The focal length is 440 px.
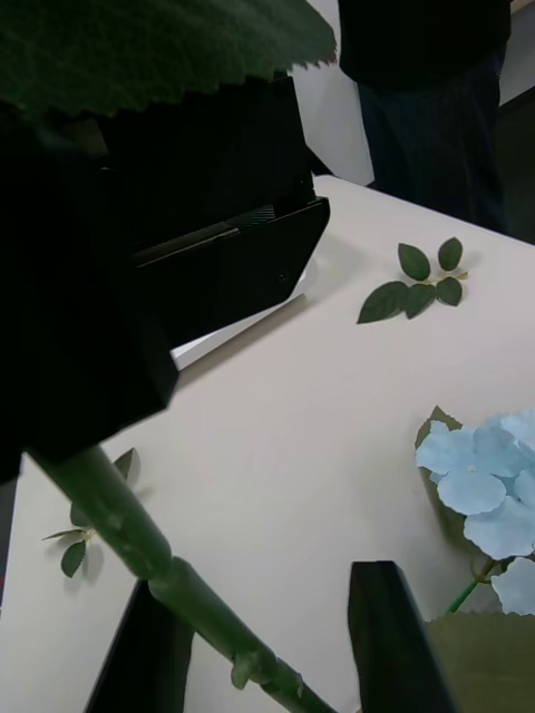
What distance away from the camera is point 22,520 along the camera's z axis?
545mm

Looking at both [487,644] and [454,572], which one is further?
[454,572]

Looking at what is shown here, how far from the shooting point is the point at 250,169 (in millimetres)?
88

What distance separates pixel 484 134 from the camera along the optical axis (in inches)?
38.41

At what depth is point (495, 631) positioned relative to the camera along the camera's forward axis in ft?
0.730

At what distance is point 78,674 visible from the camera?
0.374 m

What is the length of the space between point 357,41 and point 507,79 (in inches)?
79.41

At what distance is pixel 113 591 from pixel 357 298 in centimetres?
43.9

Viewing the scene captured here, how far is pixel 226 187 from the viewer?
3.45 inches

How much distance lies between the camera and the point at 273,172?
0.296 ft

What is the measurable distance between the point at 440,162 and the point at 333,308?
0.665 meters

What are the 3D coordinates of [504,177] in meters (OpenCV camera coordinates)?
(1.143, -0.851, 2.044)

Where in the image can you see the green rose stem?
(144, 545)

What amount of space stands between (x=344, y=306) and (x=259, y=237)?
50.2cm

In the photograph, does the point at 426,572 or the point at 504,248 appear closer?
the point at 426,572

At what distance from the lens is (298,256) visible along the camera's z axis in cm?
9.7

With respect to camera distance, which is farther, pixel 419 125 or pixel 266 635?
pixel 419 125

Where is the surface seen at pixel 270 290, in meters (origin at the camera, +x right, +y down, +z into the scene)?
(0.002, -0.015, 0.098)
